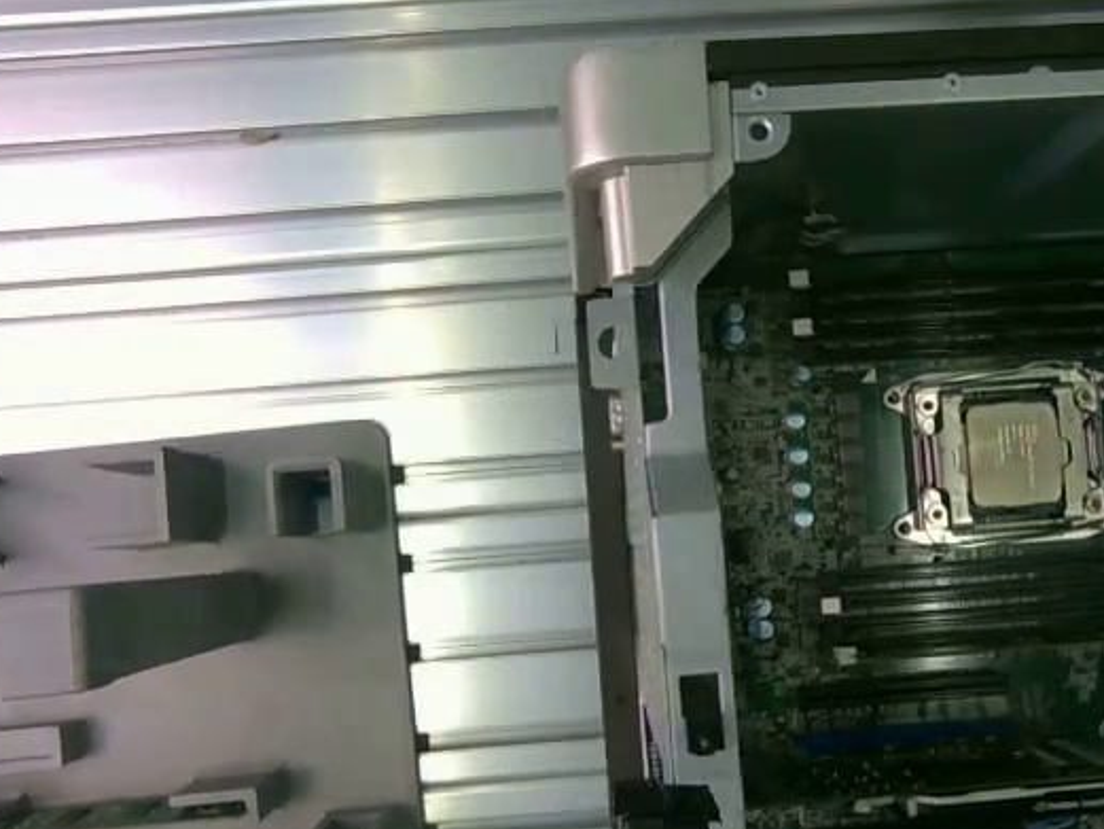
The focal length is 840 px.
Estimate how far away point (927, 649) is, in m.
0.36
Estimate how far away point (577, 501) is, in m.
0.38
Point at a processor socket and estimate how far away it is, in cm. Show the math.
Location: (1005, 444)
Edge pixels: (913, 463), (1103, 448)
Span in the image = √((1103 - 913)² + (463 - 448)²) = 191 px
Real span ≈ 8.3 cm
Depth = focal length · real span / span in the image = 840 · 8.3 / 191 = 36.5 cm
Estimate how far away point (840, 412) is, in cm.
35.4
